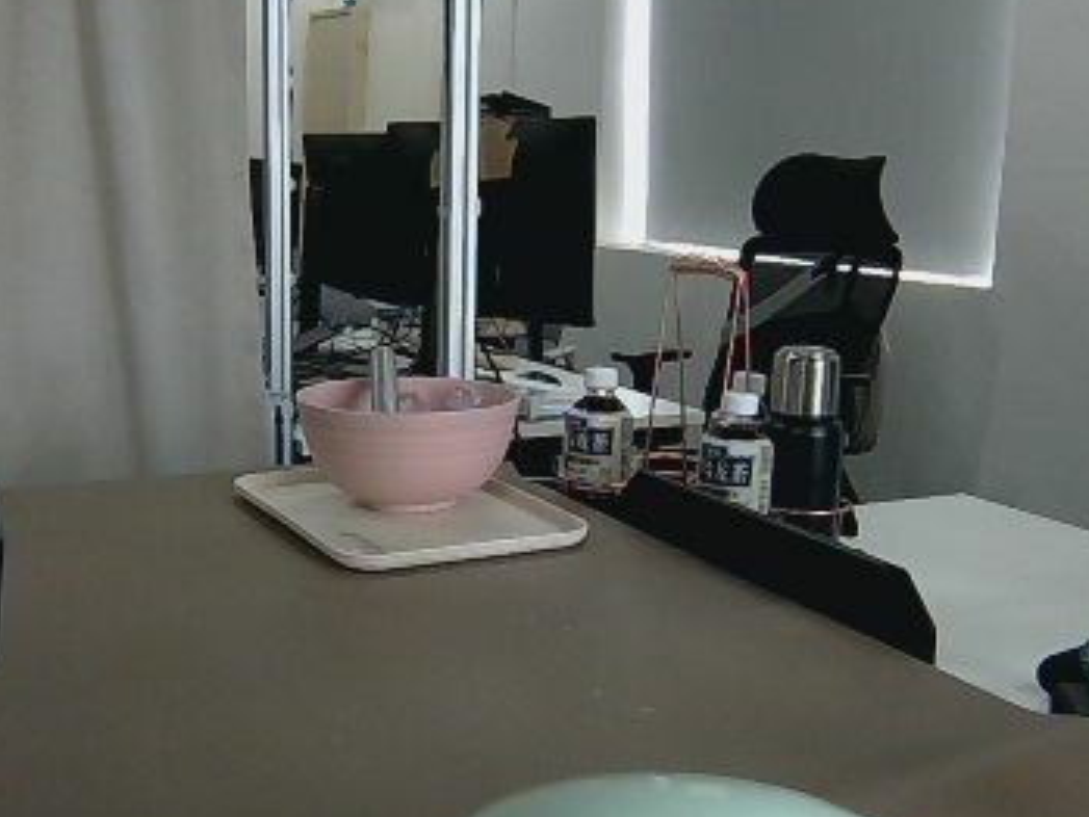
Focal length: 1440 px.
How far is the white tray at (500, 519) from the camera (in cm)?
118.6
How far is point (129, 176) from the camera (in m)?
1.864
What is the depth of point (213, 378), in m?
1.962
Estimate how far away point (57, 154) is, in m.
1.842
